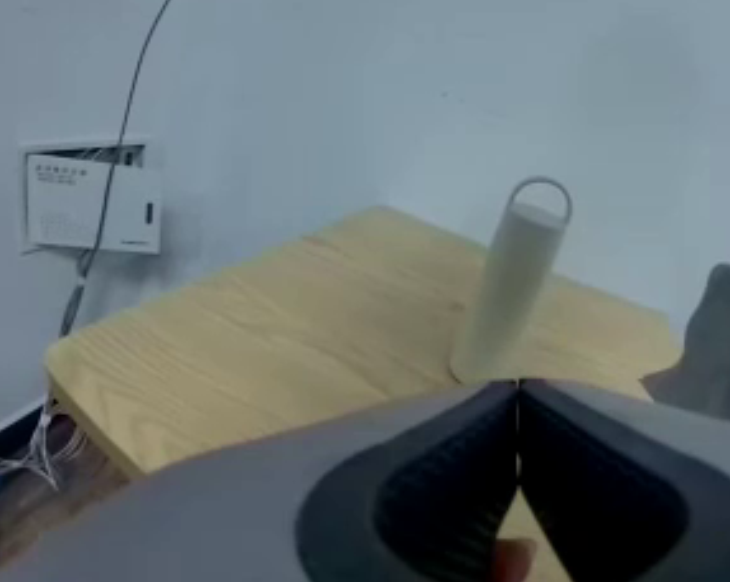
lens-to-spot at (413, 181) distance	72 centimetres
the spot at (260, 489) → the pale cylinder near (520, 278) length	28 centimetres
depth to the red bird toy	not visible
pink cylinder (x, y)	no pink cylinder in view
